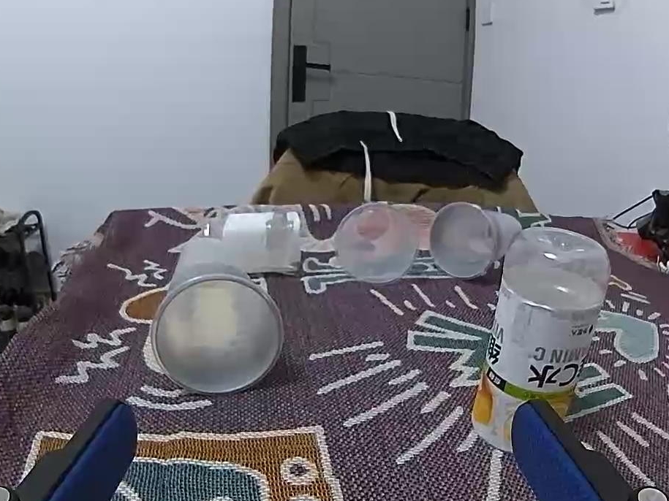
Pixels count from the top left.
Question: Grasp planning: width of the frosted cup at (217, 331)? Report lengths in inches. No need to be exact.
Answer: 3 in

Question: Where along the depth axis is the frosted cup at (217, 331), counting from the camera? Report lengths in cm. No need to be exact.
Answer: 29 cm

